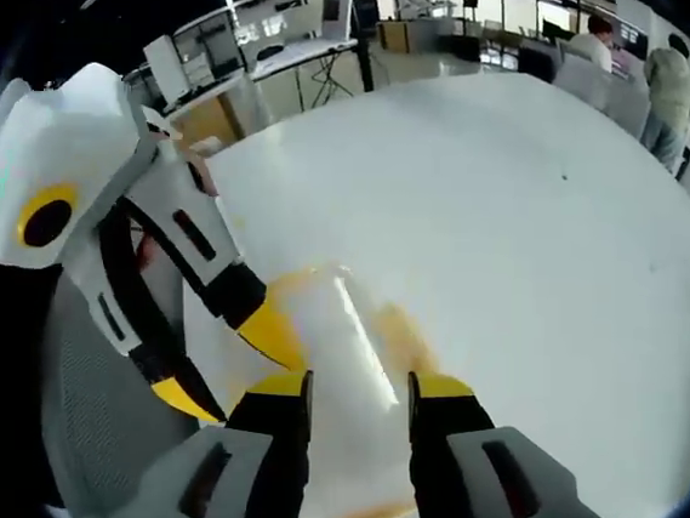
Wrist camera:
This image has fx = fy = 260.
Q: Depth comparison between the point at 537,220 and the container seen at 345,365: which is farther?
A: It's the point at 537,220.
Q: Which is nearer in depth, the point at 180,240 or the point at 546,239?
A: The point at 180,240.
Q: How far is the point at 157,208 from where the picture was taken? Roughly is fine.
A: Roughly 0.09 meters from the viewpoint.
